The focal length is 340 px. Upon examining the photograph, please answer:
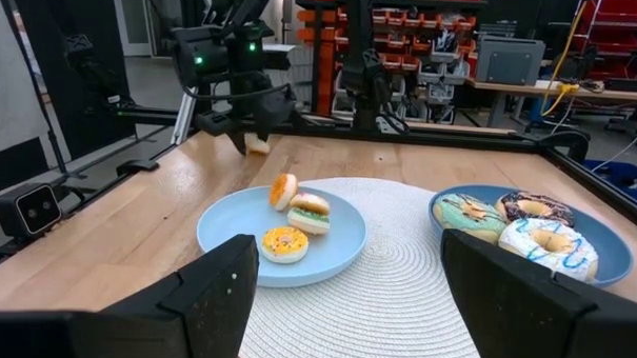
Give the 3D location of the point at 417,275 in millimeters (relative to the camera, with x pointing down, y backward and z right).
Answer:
(96, -337, 99)

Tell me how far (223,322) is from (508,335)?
0.207ft

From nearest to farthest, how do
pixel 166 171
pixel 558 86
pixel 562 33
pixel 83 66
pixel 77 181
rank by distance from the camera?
pixel 166 171, pixel 83 66, pixel 558 86, pixel 77 181, pixel 562 33

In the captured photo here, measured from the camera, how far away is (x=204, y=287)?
6.6cm

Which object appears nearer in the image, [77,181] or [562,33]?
[77,181]

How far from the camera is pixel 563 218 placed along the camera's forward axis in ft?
1.24

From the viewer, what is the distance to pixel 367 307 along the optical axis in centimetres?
29.5

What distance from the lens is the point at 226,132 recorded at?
53.6cm

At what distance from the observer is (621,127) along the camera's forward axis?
3.52 m

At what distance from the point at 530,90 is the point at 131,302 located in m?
2.38

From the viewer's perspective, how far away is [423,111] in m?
2.32

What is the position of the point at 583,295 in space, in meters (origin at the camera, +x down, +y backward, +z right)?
(0.022, -0.063, 0.050)

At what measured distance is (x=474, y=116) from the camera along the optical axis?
3152mm

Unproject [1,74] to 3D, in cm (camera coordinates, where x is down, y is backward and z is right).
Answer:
(-62.1, -200.4, -187.9)

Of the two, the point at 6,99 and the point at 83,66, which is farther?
the point at 6,99

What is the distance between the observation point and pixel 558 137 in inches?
26.83

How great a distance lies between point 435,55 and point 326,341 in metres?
2.21

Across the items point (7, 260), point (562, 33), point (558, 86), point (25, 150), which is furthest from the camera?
point (562, 33)

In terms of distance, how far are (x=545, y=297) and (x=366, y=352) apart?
8.63 inches

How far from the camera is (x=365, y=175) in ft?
1.84

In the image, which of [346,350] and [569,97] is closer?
[346,350]

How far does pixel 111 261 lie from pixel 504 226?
1.356ft

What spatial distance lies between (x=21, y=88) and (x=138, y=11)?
276.5cm
